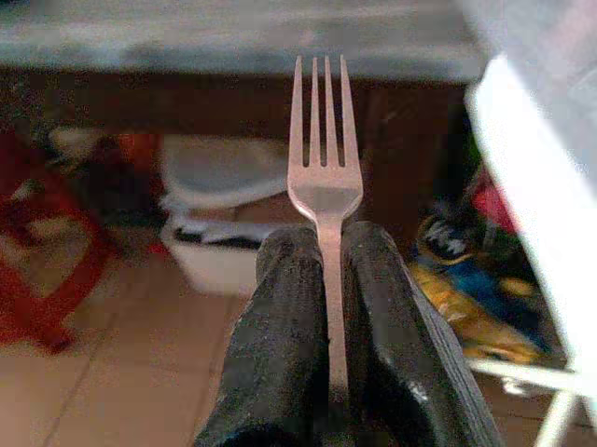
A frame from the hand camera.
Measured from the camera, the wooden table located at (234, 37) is 0.258 meters away.
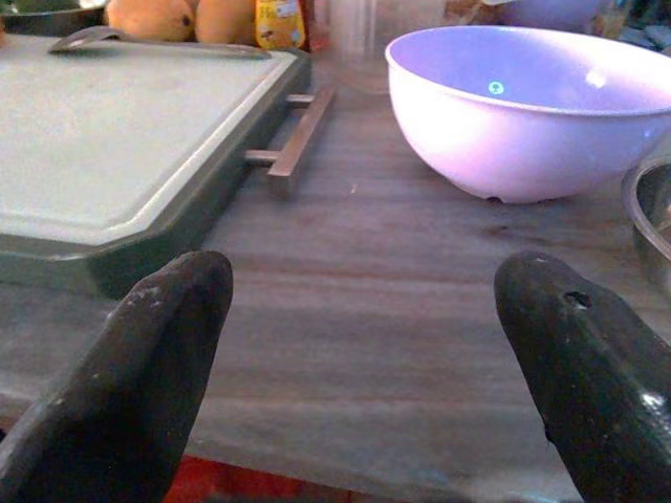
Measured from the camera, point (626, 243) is 0.194 meters away.
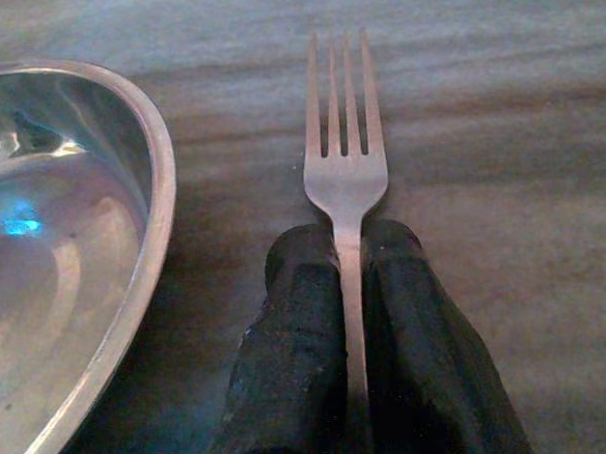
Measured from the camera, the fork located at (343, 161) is 0.116 meters away.
